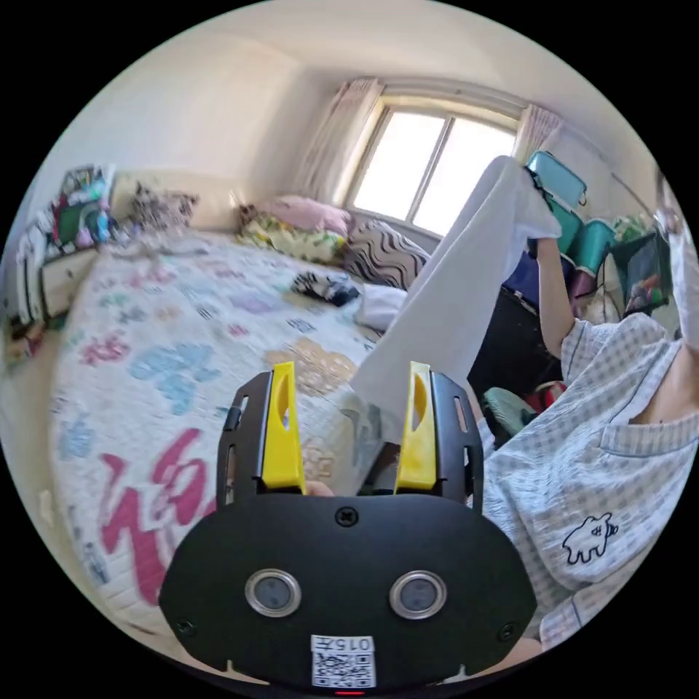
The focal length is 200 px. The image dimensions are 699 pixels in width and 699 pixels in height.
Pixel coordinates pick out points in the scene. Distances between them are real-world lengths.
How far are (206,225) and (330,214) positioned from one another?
120.2 cm

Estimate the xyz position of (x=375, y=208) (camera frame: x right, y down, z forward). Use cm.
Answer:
(23.2, -149.6, 174.5)

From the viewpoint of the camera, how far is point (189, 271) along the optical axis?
51.9 cm

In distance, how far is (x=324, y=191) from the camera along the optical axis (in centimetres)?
164.0

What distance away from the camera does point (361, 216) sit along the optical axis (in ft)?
5.53

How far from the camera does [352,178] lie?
1692 millimetres

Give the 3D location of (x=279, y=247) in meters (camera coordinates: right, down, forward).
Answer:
(-0.541, -0.812, 1.348)

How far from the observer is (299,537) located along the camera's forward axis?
0.130 feet

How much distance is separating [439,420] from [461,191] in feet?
7.04

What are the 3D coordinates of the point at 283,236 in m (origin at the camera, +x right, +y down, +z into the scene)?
(-0.521, -0.912, 1.343)

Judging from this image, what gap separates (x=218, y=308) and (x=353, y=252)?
134.7 cm

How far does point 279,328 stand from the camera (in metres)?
0.41

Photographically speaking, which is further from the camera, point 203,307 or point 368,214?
point 368,214

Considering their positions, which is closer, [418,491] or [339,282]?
[418,491]

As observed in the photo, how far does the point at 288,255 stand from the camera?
1264 mm

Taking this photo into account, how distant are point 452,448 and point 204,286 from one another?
2.064 feet

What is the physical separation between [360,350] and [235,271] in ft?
1.83

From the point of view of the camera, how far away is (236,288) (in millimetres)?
507

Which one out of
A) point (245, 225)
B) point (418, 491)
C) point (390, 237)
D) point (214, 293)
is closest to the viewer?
point (418, 491)

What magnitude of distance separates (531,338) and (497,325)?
20.7cm

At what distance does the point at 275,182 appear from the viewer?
1.71 meters

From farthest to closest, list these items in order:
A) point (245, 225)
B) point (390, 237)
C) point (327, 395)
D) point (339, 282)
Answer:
1. point (245, 225)
2. point (390, 237)
3. point (339, 282)
4. point (327, 395)

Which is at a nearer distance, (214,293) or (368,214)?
(214,293)
